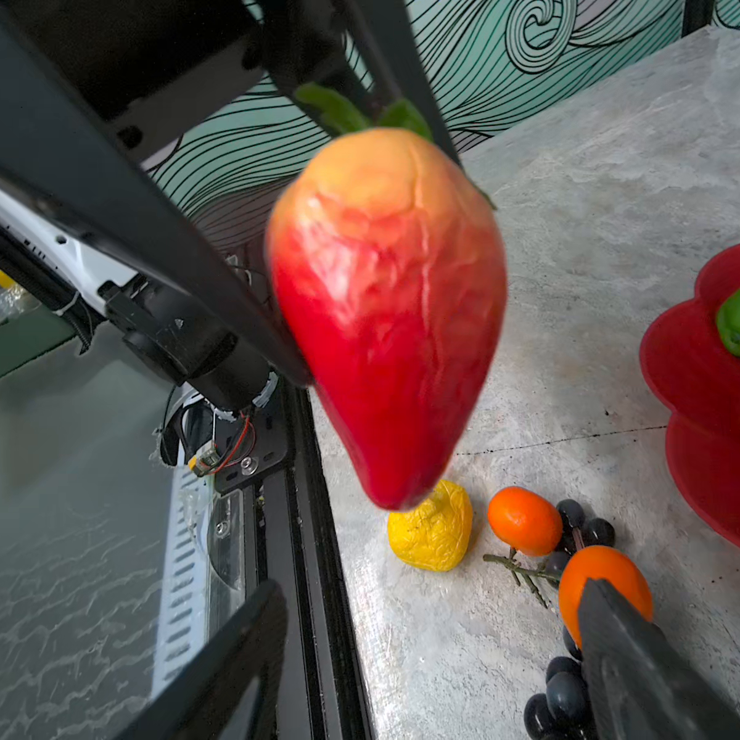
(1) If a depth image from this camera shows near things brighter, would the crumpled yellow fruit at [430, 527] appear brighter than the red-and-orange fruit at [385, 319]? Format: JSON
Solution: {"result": "no"}
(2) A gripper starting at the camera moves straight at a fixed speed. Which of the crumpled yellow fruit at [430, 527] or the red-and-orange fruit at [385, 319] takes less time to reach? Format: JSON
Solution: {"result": "the red-and-orange fruit"}
